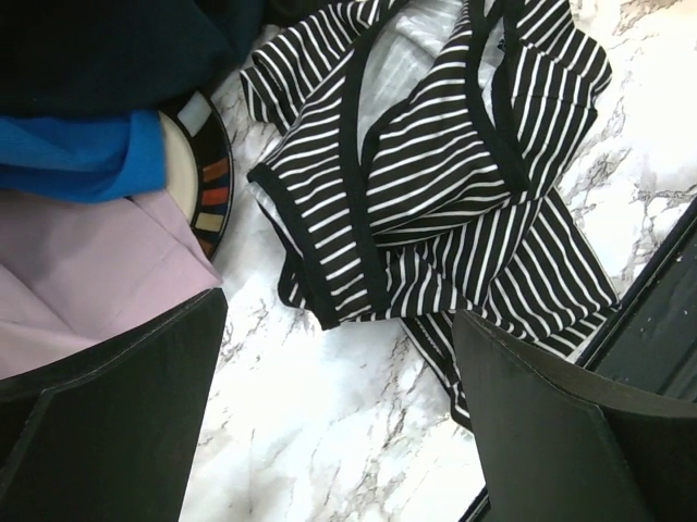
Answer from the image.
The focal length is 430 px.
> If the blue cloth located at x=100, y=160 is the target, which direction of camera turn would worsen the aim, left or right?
right
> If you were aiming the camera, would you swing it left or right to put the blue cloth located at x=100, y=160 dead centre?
left
